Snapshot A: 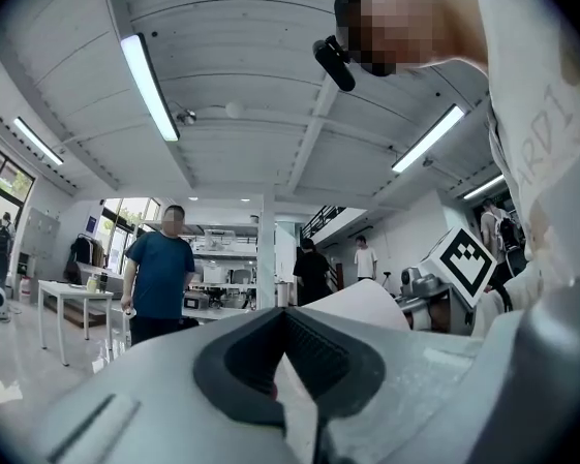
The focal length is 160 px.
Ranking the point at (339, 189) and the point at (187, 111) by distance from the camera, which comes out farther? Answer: The point at (339, 189) is the farther one.
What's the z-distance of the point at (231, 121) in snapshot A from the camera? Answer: Maybe 1.59 metres.
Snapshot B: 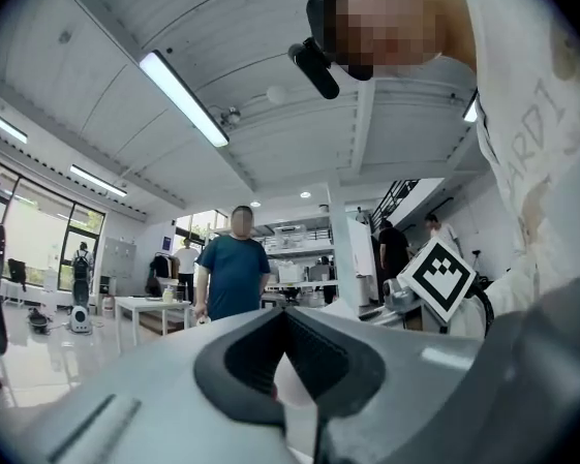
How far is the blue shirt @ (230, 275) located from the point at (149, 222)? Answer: Estimated: 4.59 metres.
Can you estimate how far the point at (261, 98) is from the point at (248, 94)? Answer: The distance is about 0.14 metres.
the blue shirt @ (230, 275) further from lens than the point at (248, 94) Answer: No.
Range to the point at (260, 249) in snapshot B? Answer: It's about 1.35 metres away.
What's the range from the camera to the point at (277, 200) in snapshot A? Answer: That's 3.12 metres.
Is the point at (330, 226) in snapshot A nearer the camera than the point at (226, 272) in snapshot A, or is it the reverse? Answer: The closer one is the point at (226, 272) in snapshot A.
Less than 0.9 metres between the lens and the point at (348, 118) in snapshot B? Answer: No.
